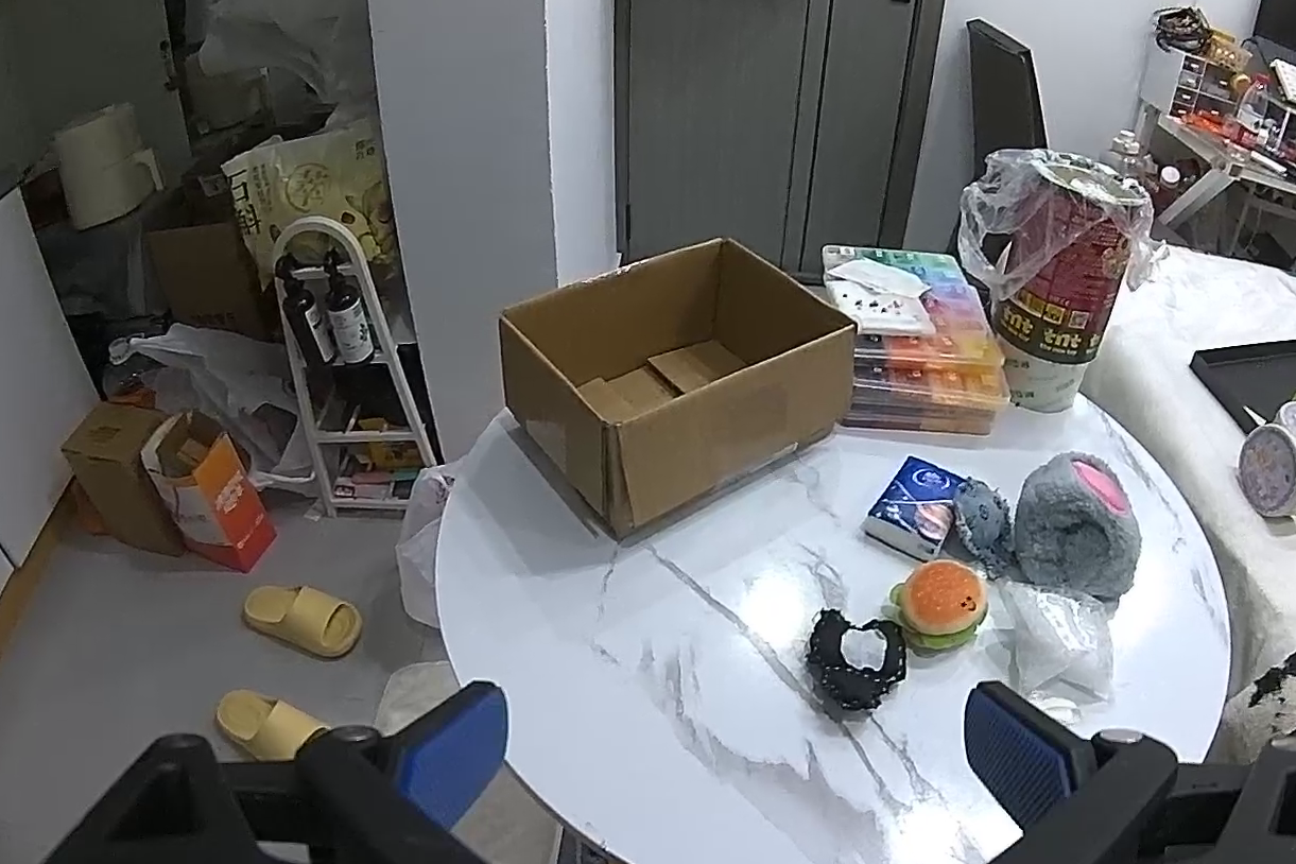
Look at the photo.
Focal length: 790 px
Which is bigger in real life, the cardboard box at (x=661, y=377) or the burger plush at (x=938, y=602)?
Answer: The cardboard box
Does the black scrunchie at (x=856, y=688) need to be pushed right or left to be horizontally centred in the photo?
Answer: Left
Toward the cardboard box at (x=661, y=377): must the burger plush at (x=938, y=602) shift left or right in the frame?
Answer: Left
